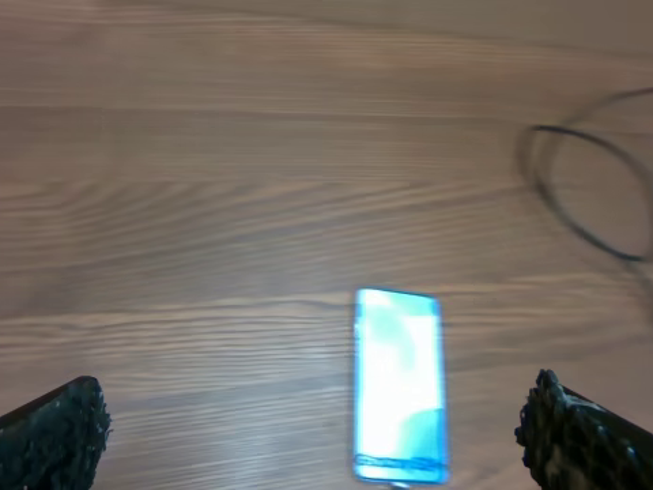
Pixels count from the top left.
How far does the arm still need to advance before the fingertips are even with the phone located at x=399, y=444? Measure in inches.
6.9 in

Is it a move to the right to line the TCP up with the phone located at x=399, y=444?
yes

